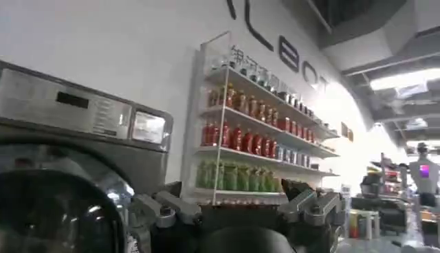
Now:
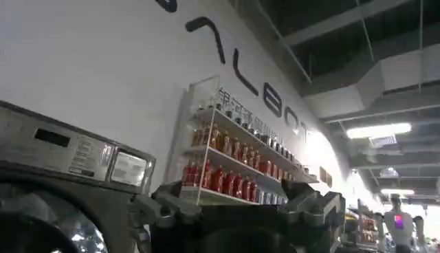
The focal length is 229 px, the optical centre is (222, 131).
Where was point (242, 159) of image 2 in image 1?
[259, 117]
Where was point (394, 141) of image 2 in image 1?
[425, 90]
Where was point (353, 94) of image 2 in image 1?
[379, 40]
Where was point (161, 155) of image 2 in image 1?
[178, 116]
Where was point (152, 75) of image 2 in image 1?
[162, 38]
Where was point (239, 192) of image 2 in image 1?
[258, 149]
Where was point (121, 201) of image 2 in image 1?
[145, 157]
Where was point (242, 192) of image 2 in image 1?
[261, 149]
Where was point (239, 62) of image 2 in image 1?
[251, 15]
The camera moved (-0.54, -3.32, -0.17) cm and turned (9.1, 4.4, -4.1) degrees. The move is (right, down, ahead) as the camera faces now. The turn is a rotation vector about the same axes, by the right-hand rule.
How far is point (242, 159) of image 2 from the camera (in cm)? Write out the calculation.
Match in image 1: (259, 117)
Lens distortion: small
Without the rotation = (259, 117) rotated by (-9.1, -4.4, 4.1) degrees = (241, 155)
Shift in y = 155 - 159 = -4 px, too small to triangulate
Estimated depth: about 223.9 cm
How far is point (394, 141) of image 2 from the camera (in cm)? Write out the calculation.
Match in image 1: (425, 90)
Lens distortion: small
Without the rotation = (425, 90) rotated by (-9.1, -4.4, 4.1) degrees = (395, 141)
Shift in x = 395 - 394 = 1 px, too small to triangulate
Estimated depth: about 589.8 cm
